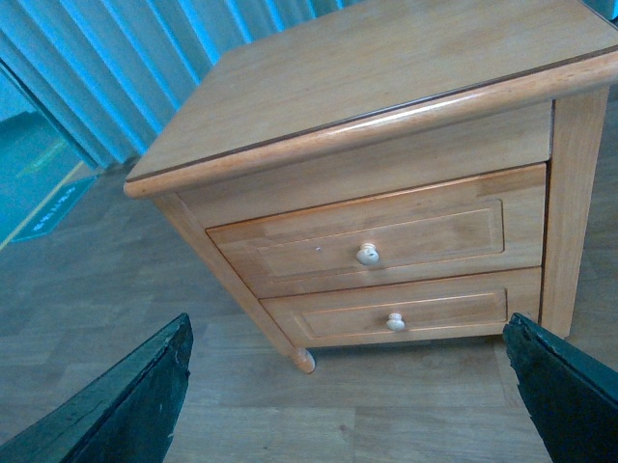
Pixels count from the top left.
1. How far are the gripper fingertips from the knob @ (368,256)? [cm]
Roughly 34.1 centimeters
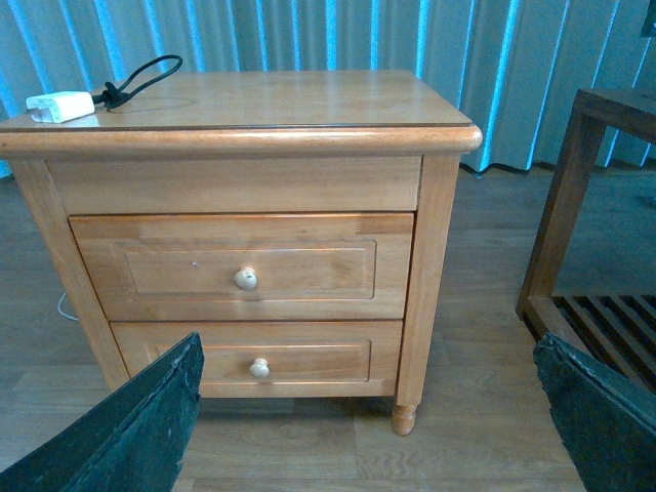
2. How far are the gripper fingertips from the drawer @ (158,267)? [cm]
Roughly 42.1 centimeters
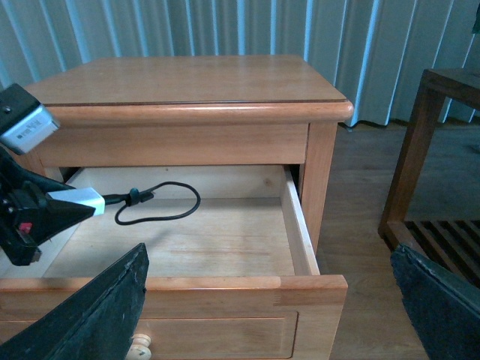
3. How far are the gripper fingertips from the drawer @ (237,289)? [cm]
Roughly 16.1 centimeters
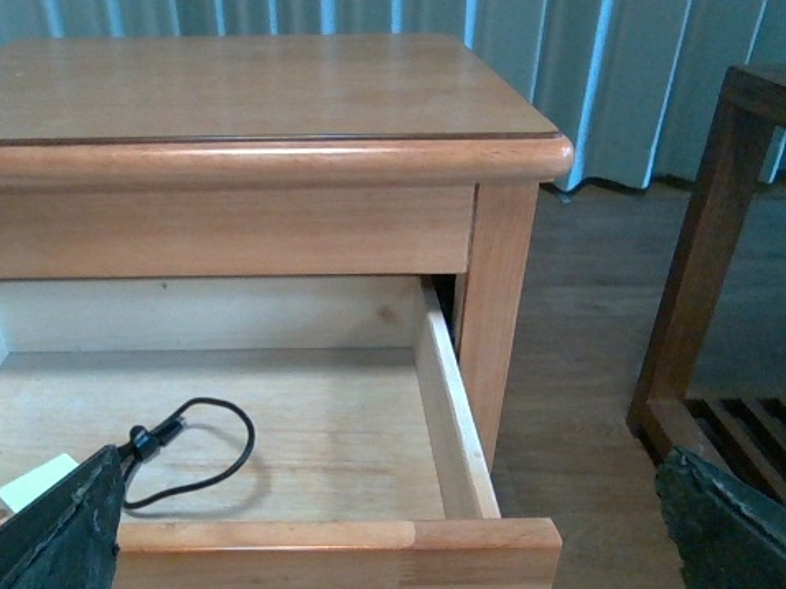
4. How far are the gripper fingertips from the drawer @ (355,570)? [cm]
Roughly 17.1 centimeters
